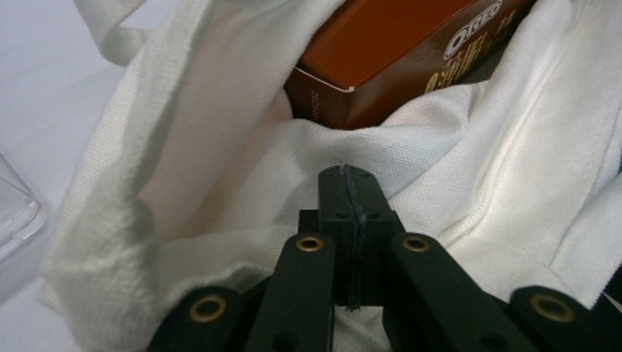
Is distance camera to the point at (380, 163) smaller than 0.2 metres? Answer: Yep.
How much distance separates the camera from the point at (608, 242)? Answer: The depth is 10.0 centimetres.
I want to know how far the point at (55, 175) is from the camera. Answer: Estimated at 14.2 centimetres.
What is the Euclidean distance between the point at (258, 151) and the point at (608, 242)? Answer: ~12.0 centimetres
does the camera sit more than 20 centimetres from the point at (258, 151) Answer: Nope.
